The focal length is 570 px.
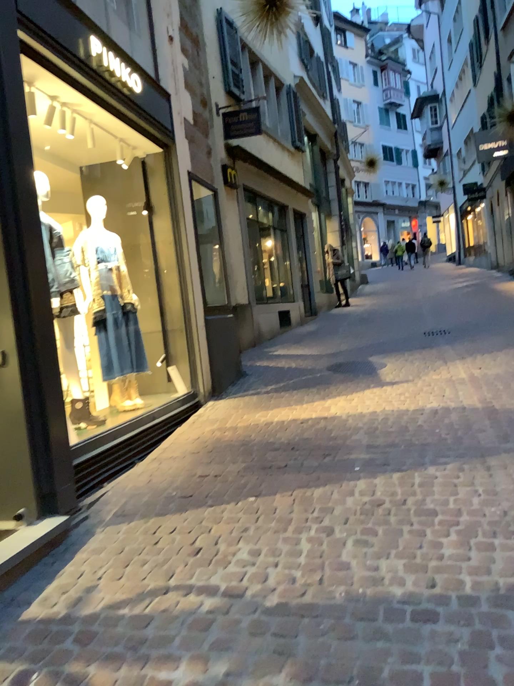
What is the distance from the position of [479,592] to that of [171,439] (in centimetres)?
277

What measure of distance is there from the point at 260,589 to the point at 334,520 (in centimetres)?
68

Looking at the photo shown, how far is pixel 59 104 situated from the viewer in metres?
4.17

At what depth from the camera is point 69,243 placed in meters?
4.28

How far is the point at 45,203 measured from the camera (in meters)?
3.95

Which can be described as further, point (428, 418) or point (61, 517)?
point (428, 418)

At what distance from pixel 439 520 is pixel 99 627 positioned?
1.59m

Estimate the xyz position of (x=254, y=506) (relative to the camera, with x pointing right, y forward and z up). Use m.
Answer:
(-0.01, 3.12, -0.94)

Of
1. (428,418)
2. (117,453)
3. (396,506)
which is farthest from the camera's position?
(428,418)

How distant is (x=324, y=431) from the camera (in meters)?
4.30

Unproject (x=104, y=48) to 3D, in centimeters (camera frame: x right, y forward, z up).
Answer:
(-116, 437, 221)

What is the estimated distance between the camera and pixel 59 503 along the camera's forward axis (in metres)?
3.17

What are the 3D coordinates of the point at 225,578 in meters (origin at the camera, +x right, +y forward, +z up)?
(-0.13, 2.41, -1.03)

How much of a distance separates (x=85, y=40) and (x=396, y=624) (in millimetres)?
4077

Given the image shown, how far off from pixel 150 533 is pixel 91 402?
1.60 metres

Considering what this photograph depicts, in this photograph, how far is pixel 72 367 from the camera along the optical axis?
12.3 feet

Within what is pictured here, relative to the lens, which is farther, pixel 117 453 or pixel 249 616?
pixel 117 453

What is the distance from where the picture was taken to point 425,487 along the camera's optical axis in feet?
10.1

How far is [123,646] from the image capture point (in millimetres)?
2020

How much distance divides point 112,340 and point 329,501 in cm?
265

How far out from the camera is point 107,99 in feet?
14.8

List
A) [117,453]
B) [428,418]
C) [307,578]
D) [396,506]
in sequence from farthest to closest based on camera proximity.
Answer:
[428,418], [117,453], [396,506], [307,578]
